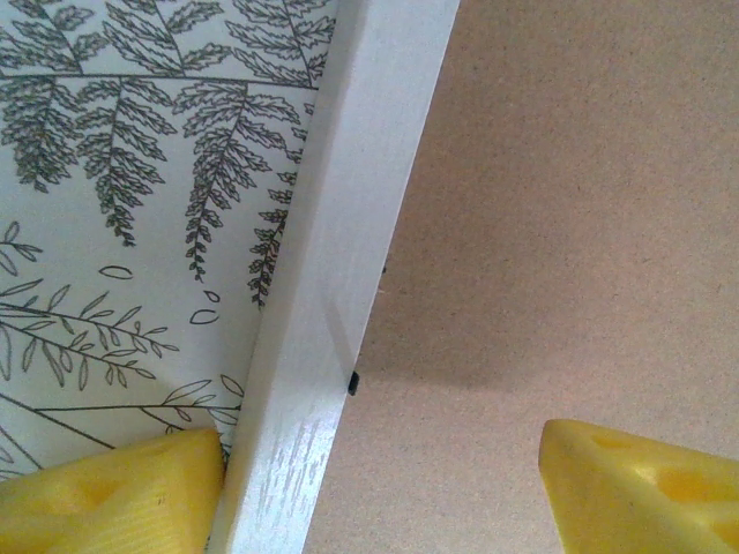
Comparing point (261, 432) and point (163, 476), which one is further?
point (261, 432)

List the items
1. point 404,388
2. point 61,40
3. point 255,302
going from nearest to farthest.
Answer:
point 61,40, point 255,302, point 404,388

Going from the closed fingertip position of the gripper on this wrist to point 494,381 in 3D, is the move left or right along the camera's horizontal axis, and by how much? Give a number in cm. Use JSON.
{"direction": "right", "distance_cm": 3.0}

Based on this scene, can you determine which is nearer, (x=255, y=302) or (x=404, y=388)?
(x=255, y=302)

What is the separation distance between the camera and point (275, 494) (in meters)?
0.098

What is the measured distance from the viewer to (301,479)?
0.101 m

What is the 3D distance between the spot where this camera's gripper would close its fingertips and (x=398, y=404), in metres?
0.017

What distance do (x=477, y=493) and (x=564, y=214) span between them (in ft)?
0.261

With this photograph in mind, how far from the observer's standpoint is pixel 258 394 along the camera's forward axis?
90mm

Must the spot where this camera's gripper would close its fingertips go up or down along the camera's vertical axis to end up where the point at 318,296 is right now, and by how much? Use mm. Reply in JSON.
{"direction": "up", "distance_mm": 31}

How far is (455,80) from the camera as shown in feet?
0.308

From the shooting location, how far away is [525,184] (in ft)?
0.346

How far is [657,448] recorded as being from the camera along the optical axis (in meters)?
0.075

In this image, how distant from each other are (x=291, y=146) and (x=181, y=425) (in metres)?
0.059

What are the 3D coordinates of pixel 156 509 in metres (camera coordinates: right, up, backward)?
(-0.033, -0.036, -0.068)

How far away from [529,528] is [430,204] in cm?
10.3

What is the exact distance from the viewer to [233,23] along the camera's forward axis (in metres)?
0.074

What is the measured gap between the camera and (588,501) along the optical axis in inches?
2.93

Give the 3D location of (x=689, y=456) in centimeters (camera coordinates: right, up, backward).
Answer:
(5.1, -2.9, -7.2)

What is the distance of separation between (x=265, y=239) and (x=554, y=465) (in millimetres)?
72

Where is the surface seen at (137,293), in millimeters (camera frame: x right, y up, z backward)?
(-42, -3, -80)

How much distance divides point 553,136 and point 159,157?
8.4cm

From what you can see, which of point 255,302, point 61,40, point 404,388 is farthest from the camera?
point 404,388

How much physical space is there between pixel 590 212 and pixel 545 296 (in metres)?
0.024

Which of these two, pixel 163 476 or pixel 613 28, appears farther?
pixel 613 28

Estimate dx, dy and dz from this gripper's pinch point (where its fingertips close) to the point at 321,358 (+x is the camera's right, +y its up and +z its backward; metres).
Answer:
(-0.013, 0.017, -0.001)

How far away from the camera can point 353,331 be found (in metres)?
0.097
